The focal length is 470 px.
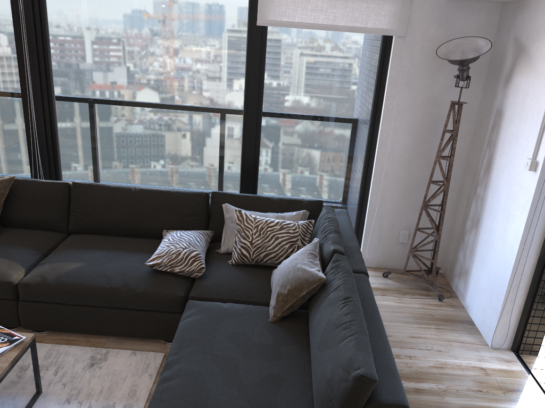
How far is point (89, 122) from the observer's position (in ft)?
11.9

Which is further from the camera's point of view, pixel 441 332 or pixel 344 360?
pixel 441 332

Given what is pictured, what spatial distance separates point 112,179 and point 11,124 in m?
0.85

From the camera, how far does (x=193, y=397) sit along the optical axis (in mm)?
1884

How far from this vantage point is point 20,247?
2.99 m

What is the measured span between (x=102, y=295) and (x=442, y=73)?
269 centimetres

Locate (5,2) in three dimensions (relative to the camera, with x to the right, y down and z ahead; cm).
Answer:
(-190, -148, 335)

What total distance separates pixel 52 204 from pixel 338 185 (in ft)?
6.89

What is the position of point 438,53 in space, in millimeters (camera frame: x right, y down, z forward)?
(1071, -1015, 3038)

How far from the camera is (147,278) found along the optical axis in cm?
274

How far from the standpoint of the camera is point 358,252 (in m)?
2.79

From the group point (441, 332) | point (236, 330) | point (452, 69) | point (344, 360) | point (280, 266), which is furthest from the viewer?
point (452, 69)

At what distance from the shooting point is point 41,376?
8.03 ft

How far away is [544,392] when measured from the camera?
2.65 m

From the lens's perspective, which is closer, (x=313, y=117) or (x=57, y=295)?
(x=57, y=295)

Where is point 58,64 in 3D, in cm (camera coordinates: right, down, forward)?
(-158, -109, 348)

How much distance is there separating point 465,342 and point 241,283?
4.90ft

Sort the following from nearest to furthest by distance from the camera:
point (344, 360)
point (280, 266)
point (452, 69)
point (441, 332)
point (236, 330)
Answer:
point (344, 360) < point (236, 330) < point (280, 266) < point (441, 332) < point (452, 69)

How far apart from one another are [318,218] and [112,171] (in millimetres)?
1746

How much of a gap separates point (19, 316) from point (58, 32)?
2.02m

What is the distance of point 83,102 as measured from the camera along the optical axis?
3.58 metres

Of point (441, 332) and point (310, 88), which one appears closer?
point (441, 332)

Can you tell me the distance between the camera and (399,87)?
3.38 meters
